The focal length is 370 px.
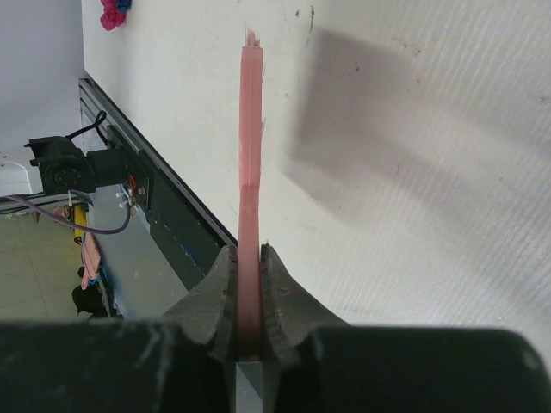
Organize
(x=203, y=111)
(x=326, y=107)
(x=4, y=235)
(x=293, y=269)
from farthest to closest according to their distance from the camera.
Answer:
(x=4, y=235)
(x=203, y=111)
(x=293, y=269)
(x=326, y=107)

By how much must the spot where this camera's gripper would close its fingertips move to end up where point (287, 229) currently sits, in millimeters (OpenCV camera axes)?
(21, 2, 192)

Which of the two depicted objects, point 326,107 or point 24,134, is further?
point 24,134

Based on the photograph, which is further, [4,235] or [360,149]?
[4,235]

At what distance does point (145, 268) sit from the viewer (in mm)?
691

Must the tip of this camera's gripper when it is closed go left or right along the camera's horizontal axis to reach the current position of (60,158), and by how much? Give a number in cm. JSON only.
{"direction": "left", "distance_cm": 31.3}

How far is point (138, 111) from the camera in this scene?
0.56m

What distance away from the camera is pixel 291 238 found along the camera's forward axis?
0.34 meters

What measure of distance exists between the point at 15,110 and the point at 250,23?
2.213 feet

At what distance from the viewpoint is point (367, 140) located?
0.26 meters

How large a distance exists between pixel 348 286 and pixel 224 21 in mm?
269

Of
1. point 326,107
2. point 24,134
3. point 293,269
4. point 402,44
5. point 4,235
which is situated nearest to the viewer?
point 402,44

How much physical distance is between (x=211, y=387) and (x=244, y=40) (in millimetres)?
332

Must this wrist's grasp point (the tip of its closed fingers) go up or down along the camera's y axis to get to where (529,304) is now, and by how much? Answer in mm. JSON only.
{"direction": "down", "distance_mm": 32}

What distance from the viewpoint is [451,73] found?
0.680 feet

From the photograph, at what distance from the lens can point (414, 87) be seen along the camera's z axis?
224 mm

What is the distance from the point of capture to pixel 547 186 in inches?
7.26

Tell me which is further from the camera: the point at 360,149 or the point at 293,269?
the point at 293,269

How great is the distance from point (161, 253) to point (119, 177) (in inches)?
6.05

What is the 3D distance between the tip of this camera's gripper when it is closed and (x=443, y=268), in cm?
14.2

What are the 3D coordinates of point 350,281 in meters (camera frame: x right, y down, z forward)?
(0.058, 0.059, 0.294)

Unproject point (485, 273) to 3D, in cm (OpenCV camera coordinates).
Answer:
(11.7, 3.7, 21.4)

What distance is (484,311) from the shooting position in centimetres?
21.9

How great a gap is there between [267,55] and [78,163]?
1.283 feet

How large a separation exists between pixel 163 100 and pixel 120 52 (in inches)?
6.28

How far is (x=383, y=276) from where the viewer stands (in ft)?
0.88

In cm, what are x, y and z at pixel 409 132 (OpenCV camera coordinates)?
(8.2, -4.5, 23.3)
